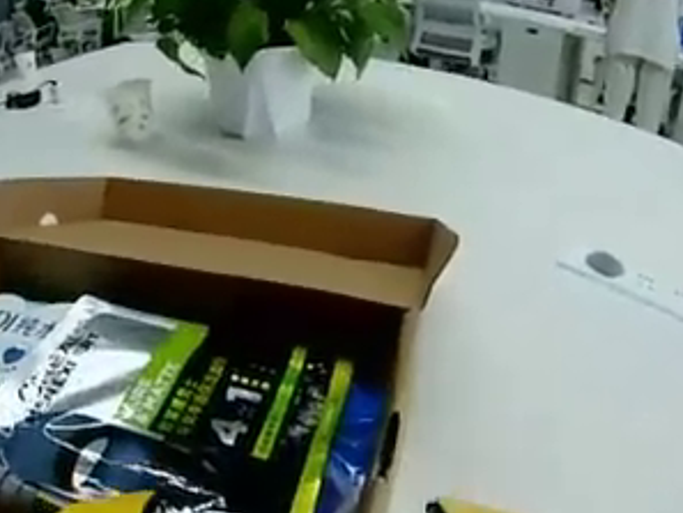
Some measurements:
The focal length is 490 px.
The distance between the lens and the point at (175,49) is 66.2 centimeters.
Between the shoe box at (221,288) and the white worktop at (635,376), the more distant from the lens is the white worktop.
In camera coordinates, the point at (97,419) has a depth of 18.2 centimeters.
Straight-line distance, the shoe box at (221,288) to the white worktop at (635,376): 28.9 centimeters.
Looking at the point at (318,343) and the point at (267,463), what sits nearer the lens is the point at (267,463).
